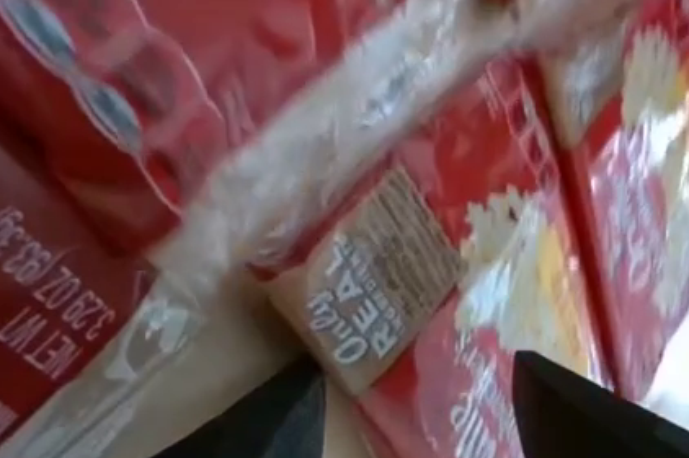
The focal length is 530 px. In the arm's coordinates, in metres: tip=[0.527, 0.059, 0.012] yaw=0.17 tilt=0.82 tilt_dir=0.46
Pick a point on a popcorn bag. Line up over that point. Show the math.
Popcorn bag: pixel (624, 87)
Spot straight below the gripper: (411, 364)
Gap right in the image ≈ 0.113 m
Gap up in the image ≈ 0.074 m
Image right, in the arm's axes = (cos(yaw), sin(yaw)) = (cos(0.17), sin(0.17)) = (0.986, 0.169)
Image up, in the arm's axes = (-sin(yaw), cos(yaw)) = (-0.169, 0.986)
Move = gap right · image right + gap up · image up = 0.113 · (0.986, 0.169) + 0.074 · (-0.169, 0.986) = (0.099, 0.092) m
Goal = tip + move = (0.527, 0.059) + (0.099, 0.092) = (0.626, 0.151) m
Distance to move = √(0.099² + 0.092²) = 0.135 m
Lined up to begin with (within 0.02 m)? 0.135 ≥ 0.02, so no
